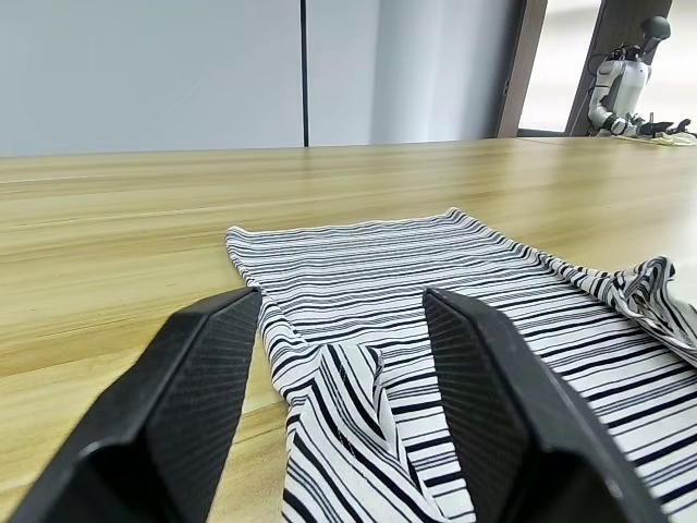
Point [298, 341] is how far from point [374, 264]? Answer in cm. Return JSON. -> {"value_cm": 12.8}
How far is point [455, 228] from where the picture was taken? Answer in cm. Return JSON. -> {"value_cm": 40.3}
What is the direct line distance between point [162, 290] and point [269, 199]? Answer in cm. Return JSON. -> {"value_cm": 24.1}
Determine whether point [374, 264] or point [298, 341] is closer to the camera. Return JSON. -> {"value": "point [298, 341]"}
